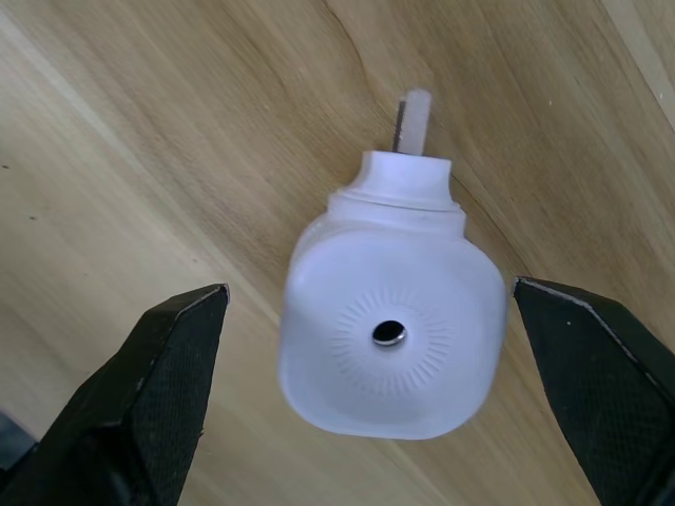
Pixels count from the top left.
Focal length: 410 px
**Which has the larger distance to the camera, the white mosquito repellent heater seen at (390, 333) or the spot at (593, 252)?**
spot at (593, 252)

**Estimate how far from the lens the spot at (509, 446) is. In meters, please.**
0.150

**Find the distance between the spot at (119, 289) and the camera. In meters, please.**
0.127

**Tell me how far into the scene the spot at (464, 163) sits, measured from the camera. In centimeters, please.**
11.7

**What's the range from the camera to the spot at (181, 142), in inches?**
4.5

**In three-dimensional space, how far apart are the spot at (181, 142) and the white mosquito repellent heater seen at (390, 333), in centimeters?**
7.7

